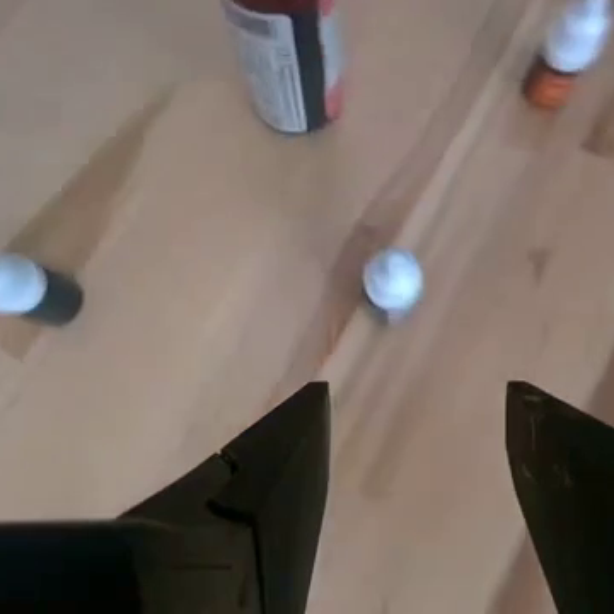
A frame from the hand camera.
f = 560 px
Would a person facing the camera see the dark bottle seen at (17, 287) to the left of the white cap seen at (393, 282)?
No.

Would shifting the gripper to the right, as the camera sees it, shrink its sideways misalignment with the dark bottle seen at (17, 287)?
No.

